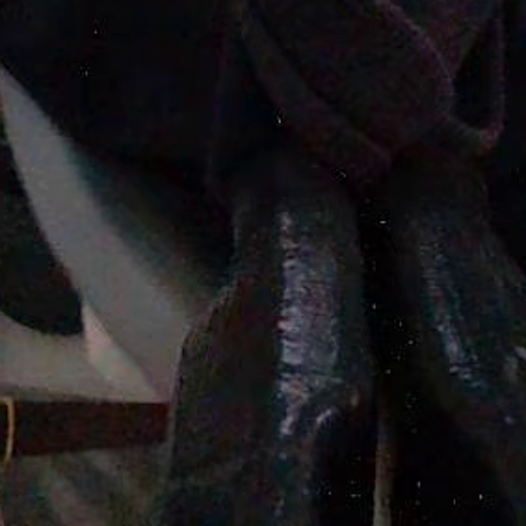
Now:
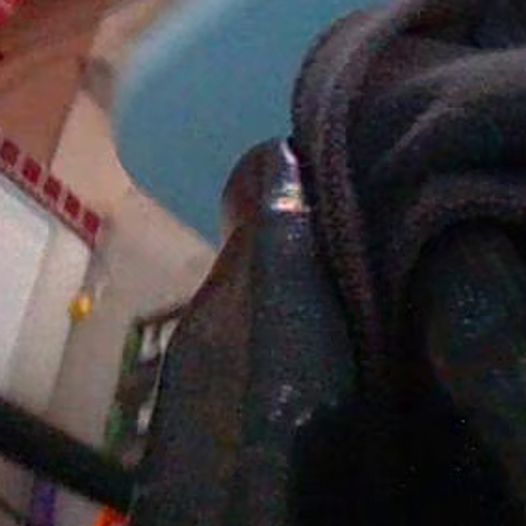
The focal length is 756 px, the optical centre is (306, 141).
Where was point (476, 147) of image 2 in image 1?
moved
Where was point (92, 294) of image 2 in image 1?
out of view
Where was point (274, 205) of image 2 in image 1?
on the gripper
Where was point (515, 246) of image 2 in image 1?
on the gripper
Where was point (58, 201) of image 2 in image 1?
out of view
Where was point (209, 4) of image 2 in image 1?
out of view
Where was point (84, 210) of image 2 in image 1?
out of view
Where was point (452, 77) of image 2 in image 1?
moved
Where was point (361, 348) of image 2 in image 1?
on the gripper
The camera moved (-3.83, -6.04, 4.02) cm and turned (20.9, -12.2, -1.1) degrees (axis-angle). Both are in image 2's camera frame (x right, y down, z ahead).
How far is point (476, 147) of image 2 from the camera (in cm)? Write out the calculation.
Match in image 1: it moved, so can't triangulate
Estimated depth ≈ 7.1 cm
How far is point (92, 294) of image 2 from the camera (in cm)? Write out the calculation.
Match in image 1: out of view, so can't triangulate
Estimated depth ≈ 117.1 cm
